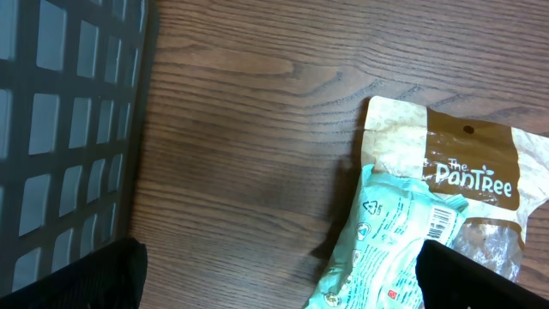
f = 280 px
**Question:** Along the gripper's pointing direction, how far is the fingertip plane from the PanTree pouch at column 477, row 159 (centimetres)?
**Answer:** 10.4 centimetres

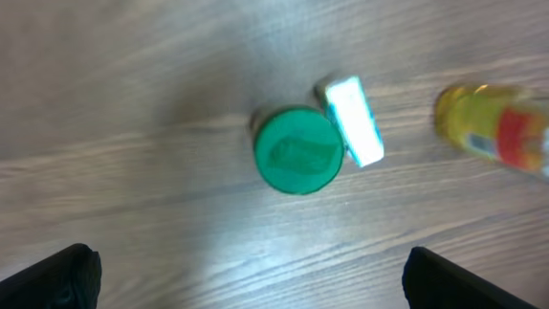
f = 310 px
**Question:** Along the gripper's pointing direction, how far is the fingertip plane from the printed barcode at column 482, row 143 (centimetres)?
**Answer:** 15.2 centimetres

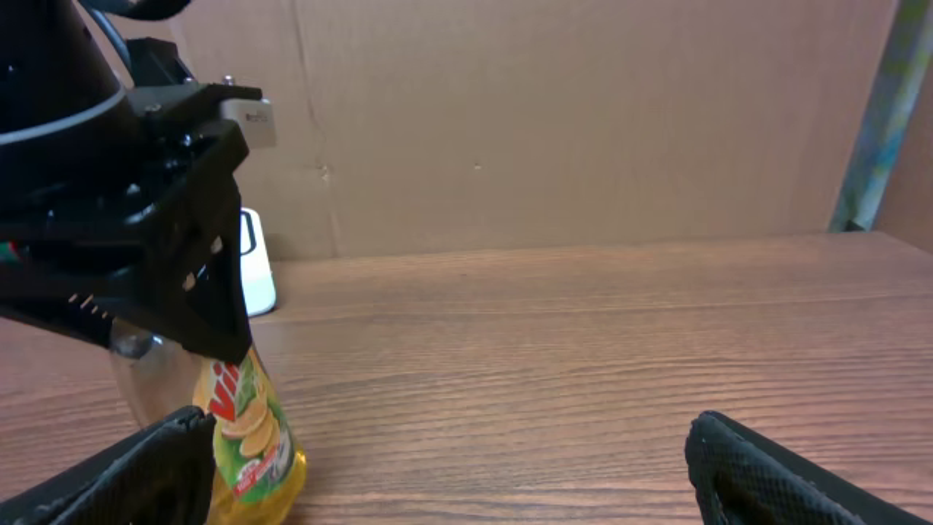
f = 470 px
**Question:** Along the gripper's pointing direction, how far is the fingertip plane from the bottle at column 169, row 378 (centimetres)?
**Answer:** 8.5 centimetres

